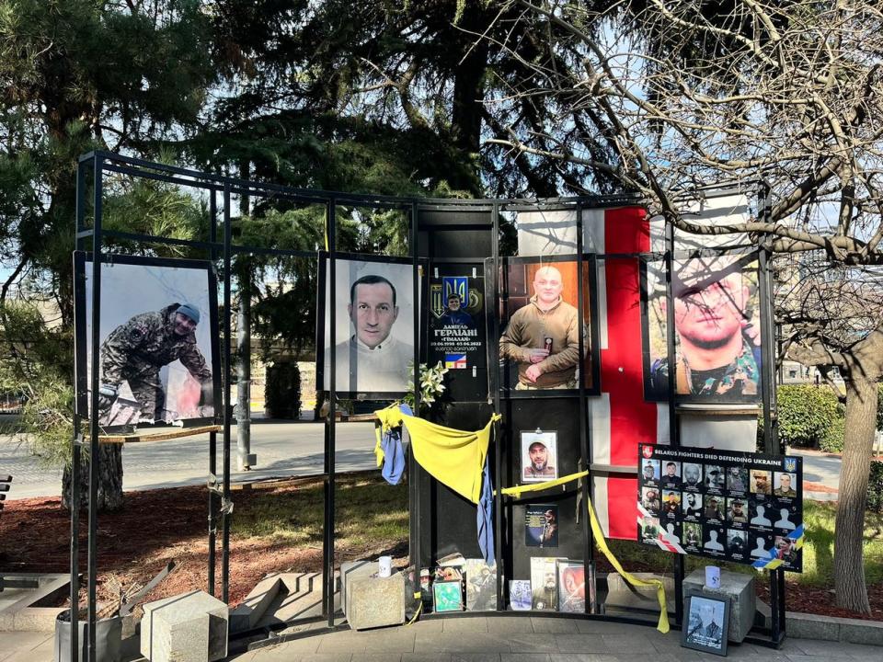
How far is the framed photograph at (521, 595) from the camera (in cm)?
749.2
